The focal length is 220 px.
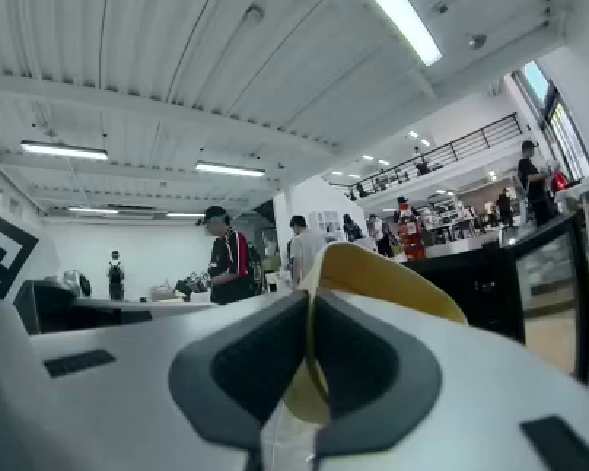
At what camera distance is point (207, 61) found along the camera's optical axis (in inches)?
60.02

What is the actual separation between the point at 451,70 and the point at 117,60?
3.68 meters

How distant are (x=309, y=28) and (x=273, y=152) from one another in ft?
7.65

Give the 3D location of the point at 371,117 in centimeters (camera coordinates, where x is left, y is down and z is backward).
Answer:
(-116.0, -174.4, -285.8)

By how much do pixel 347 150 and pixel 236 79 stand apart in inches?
92.33

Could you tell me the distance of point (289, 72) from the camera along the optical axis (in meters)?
1.81

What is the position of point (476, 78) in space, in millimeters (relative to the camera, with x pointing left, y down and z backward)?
(-2257, -1808, -1727)

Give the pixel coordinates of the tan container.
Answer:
(375, 267)

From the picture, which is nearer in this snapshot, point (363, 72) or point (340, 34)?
point (340, 34)

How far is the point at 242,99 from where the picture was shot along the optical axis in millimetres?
2141

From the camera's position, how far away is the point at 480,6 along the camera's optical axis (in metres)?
0.90

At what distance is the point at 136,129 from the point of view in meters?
2.29

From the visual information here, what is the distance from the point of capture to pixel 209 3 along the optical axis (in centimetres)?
96.6

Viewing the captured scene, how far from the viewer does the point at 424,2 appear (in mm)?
988

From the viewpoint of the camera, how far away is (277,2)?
103.5 cm

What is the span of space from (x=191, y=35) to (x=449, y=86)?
9.934 feet

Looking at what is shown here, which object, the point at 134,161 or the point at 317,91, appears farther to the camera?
the point at 134,161

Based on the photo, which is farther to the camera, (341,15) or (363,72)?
(363,72)
